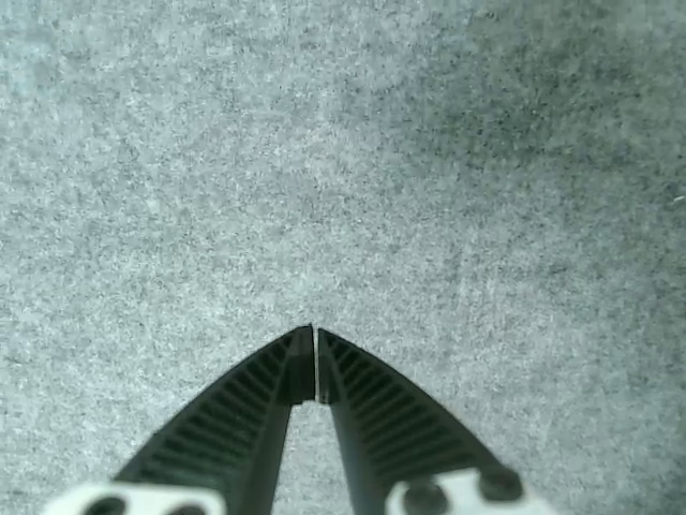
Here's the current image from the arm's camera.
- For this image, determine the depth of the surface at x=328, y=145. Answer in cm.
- 20.5 cm.
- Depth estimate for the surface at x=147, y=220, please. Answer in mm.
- 222 mm.
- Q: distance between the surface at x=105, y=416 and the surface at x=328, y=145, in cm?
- 17.9 cm.
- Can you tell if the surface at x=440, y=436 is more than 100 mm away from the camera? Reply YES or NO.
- NO.
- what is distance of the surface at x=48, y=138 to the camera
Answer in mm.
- 217 mm.
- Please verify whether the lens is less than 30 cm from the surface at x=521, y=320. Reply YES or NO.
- YES.
